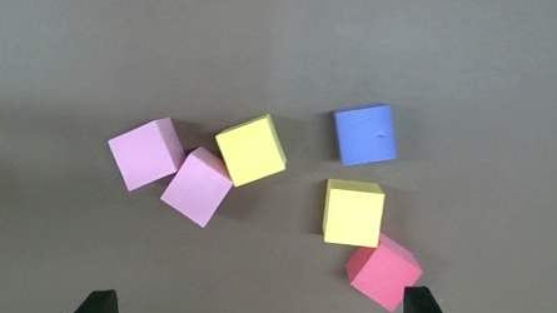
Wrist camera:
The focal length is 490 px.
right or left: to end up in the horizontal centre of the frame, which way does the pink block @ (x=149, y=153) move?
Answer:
right
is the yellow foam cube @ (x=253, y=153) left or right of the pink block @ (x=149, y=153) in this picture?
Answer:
right
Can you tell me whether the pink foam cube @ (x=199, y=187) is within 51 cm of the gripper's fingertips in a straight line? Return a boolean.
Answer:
true
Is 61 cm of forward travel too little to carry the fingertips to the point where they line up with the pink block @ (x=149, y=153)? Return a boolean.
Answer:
false
